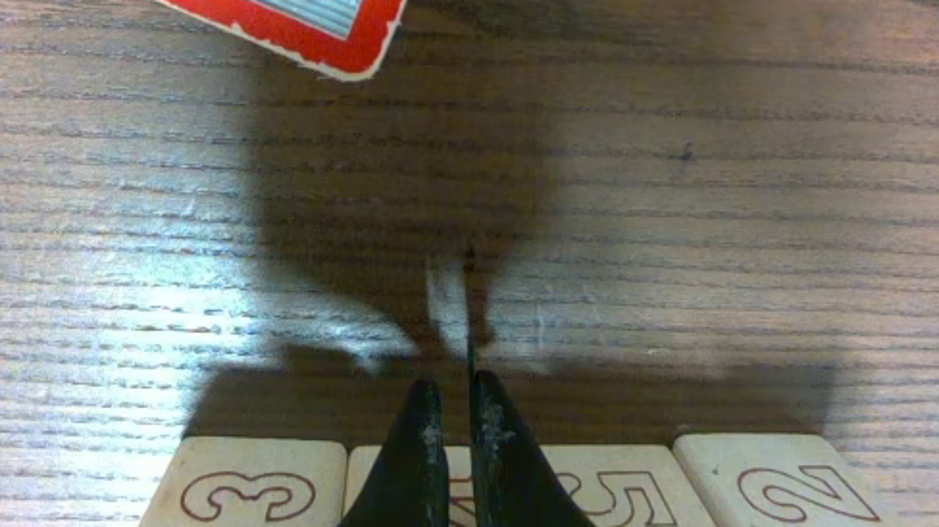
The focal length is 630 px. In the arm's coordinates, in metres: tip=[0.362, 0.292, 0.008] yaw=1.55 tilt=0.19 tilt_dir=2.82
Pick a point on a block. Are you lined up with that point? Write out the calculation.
Block: pixel (249, 491)
Where the gripper would land: (436, 379)
Offset right in the picture ≈ -0.031 m
Offset up in the picture ≈ -0.014 m
Picture right, in the arm's axes = (cos(yaw), sin(yaw)) = (cos(1.55), sin(1.55)) = (0.021, 1.000)
Picture up, in the arm's axes = (-sin(yaw), cos(yaw)) = (-1.000, 0.021)
Move = offset right · picture right + offset up · picture up = -0.031 · (0.021, 1.000) + (-0.014) · (-1.000, 0.021) = (0.013, -0.031) m
New position = tip + move = (0.362, 0.292) + (0.013, -0.031) = (0.375, 0.261) m
Length of the move = √(0.013² + (-0.031)²) = 0.034 m
Lined up (within 0.02 m)? 0.034 ≥ 0.02, so no
